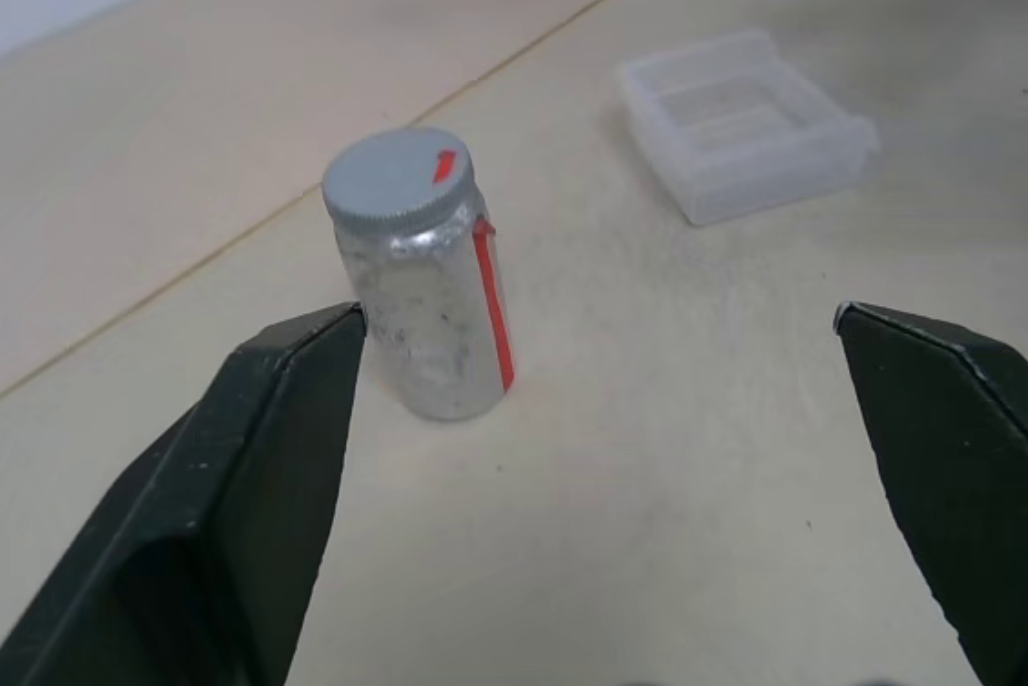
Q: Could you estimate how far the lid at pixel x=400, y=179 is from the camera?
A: Close to 22.8 centimetres.
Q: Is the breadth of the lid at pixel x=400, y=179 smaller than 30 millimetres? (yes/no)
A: No.
